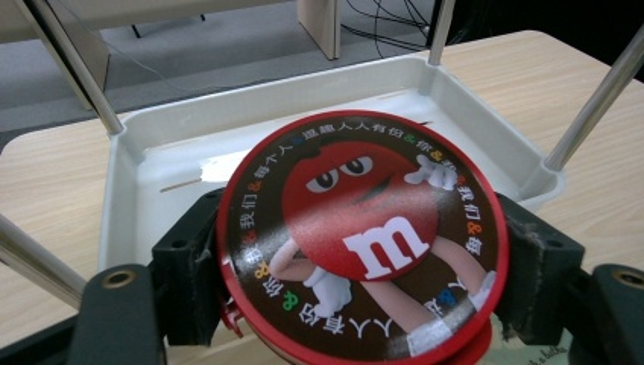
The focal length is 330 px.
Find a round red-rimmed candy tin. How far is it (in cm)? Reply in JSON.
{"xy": [363, 239], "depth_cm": 7.4}
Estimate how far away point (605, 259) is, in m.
0.279
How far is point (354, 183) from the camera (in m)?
0.082
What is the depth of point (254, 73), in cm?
170.4
